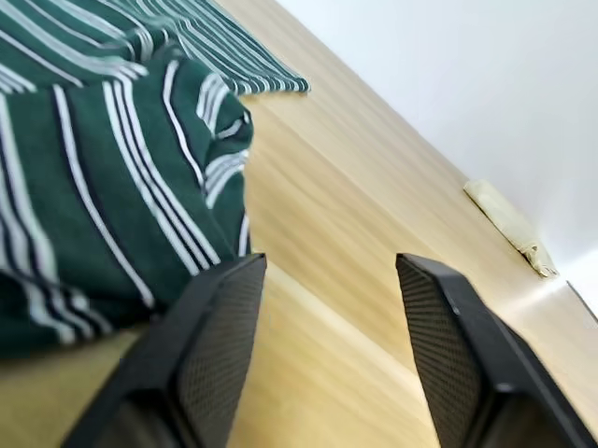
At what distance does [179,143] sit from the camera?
123 millimetres

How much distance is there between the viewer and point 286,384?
106mm

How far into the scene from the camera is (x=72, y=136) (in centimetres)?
9.7

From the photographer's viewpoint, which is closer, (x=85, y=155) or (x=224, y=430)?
(x=224, y=430)

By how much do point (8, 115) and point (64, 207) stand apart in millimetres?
35

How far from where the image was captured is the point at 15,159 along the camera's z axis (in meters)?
0.083

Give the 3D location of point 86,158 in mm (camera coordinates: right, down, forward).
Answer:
(-74, -28, 97)

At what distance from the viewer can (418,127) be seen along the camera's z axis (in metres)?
0.577

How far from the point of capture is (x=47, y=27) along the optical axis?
0.130 metres

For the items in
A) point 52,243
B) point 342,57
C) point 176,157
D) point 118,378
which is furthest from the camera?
point 342,57

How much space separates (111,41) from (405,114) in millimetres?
542

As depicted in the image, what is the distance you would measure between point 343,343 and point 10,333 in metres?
0.113

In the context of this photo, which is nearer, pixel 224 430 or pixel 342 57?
pixel 224 430

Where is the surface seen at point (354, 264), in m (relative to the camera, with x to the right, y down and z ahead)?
(0.031, 0.015, 0.175)

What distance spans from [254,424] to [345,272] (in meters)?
0.093

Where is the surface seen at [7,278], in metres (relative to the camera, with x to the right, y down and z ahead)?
(-0.079, 0.010, 0.074)

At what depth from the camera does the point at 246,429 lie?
0.295 ft

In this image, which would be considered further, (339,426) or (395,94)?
(395,94)

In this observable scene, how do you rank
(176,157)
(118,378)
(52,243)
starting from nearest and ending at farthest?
(118,378)
(52,243)
(176,157)

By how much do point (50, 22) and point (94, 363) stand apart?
0.163m

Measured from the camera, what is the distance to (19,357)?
0.070m

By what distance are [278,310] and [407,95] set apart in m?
0.575

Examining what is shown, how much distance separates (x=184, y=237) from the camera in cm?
10.0
